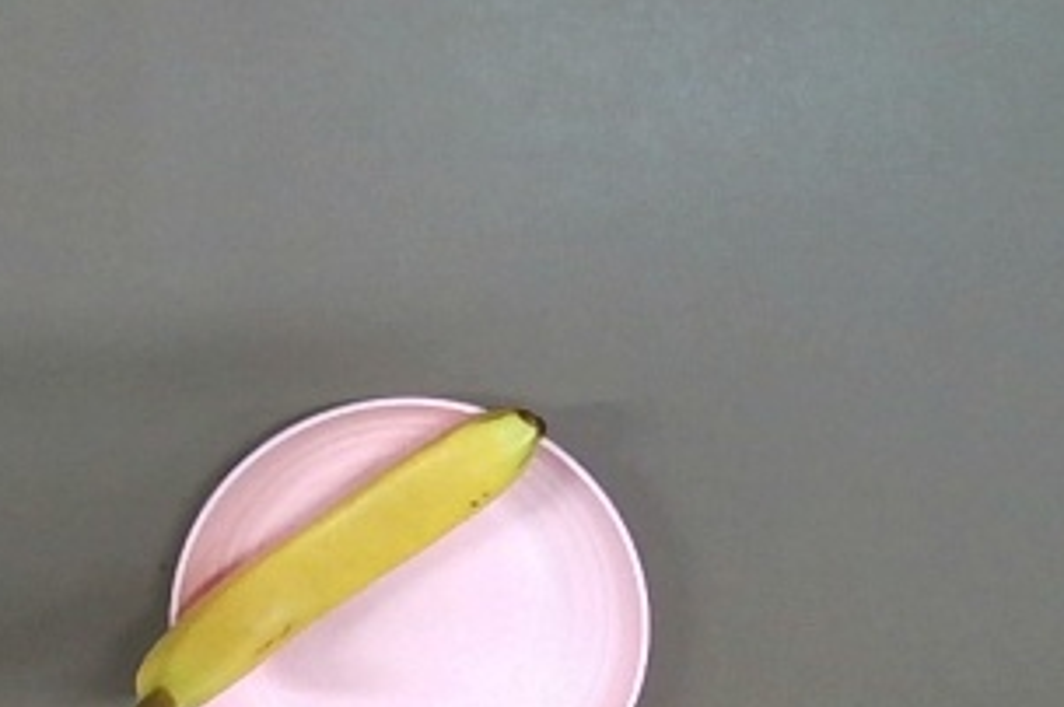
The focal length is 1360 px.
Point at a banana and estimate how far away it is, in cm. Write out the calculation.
Position in the image: (425, 495)
Edge pixels: (136, 701), (533, 413)
Span in pixels = sqrt((533 - 136)^2 + (701 - 413)^2) = 490 px
True span ≈ 18.5 cm
Depth = focal length * true span / span in pixels = 1360 * 18.5 / 490 = 51.3 cm
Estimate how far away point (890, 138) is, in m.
0.525
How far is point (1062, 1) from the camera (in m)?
0.511
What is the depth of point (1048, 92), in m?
0.519
